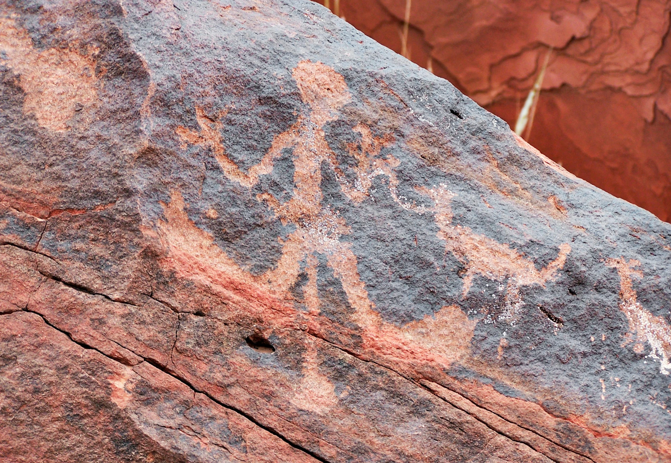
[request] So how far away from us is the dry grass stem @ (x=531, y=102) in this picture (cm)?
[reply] 82.4
